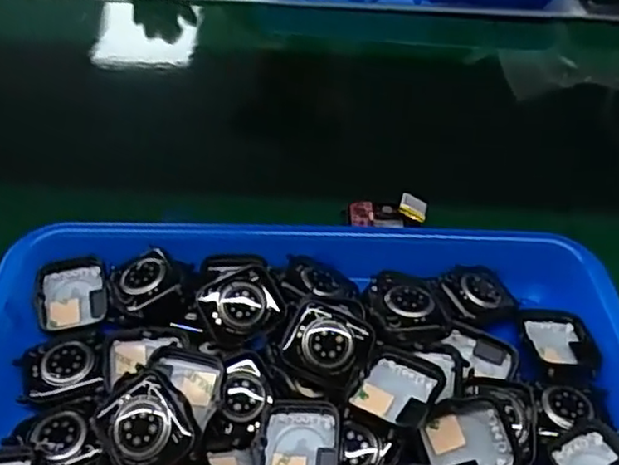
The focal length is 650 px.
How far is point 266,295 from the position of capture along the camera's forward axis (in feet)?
1.09

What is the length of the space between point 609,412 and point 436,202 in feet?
6.35

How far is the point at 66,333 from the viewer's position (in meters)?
0.34

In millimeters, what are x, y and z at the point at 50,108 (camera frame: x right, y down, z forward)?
(-417, -199, 1050)

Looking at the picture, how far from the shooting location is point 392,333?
31.2 cm

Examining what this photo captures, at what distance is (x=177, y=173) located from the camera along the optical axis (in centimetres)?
123.6

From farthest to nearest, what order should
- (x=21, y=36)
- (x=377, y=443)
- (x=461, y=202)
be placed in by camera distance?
(x=461, y=202) → (x=21, y=36) → (x=377, y=443)

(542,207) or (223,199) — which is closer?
(223,199)

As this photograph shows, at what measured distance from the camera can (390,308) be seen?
32.3 centimetres

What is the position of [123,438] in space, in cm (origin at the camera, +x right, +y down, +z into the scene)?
(-7.6, 8.3, 26.5)

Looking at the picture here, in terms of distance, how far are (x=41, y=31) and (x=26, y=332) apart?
0.72m

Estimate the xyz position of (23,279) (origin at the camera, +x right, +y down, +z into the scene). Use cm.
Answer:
(-14.9, 2.4, 34.1)

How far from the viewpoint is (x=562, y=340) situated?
1.145 feet

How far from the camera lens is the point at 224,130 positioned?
124.0cm

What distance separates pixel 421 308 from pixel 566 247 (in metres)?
0.10

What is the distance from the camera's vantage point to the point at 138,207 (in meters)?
1.24

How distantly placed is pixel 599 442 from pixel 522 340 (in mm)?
62

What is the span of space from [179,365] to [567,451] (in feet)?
0.58

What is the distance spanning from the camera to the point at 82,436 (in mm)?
293

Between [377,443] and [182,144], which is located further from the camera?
[182,144]

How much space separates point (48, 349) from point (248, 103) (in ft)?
3.20

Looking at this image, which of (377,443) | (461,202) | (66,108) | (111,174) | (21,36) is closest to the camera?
(377,443)
